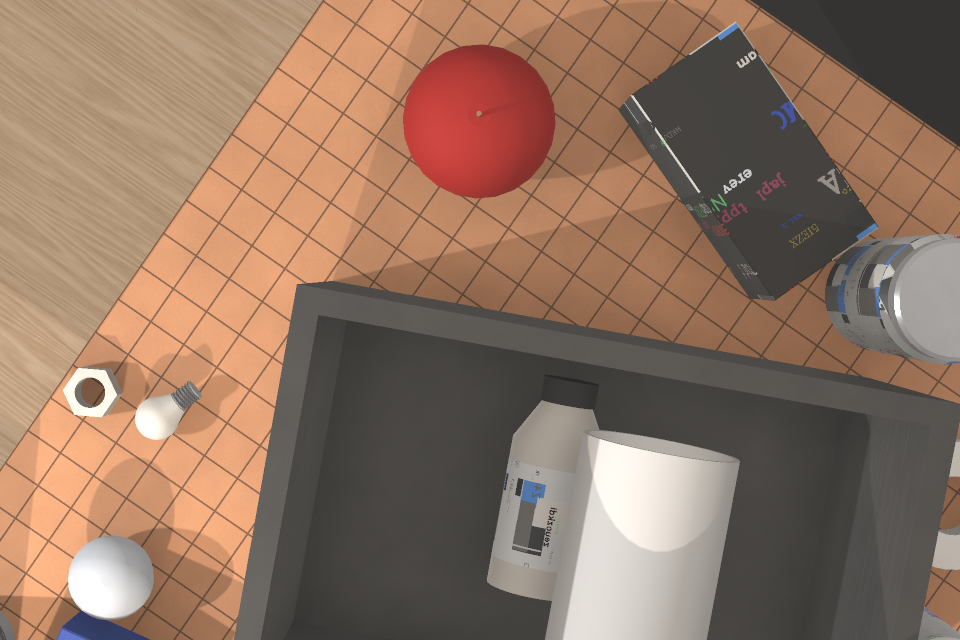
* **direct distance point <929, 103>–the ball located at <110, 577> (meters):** 0.816
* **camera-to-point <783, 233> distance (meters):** 0.801
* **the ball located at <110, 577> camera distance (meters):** 0.839
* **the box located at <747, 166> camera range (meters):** 0.800
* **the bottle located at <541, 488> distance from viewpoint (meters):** 0.828
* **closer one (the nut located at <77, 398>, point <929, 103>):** nut located at <77, 398>
